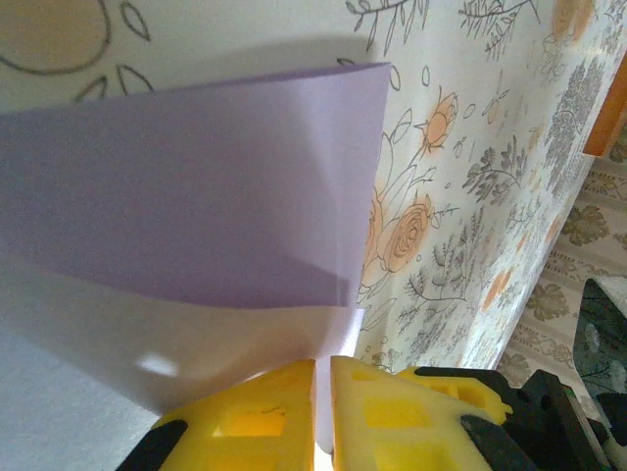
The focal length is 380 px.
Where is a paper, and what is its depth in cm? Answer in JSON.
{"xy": [197, 196], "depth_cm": 5.4}
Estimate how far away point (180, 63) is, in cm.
5.2
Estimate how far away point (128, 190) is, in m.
0.05
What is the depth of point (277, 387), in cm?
7.5
